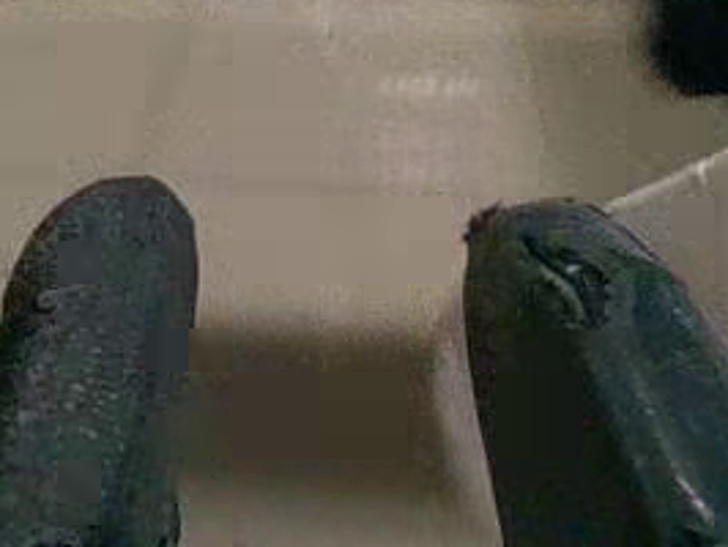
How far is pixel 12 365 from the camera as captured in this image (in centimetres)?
6.7

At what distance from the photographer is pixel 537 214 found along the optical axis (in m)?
0.089

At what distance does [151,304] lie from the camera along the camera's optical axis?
76mm

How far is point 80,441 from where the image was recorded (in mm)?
62

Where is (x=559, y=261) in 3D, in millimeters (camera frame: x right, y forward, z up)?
(14, 83, 1)

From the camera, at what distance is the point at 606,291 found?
0.079 metres

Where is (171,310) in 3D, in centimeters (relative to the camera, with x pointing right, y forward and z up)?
(-1.4, 7.8, -0.3)

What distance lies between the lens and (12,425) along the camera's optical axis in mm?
62

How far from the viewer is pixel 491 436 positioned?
86mm

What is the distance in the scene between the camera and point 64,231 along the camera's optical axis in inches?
3.39

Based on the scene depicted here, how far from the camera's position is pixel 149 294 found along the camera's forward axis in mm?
77
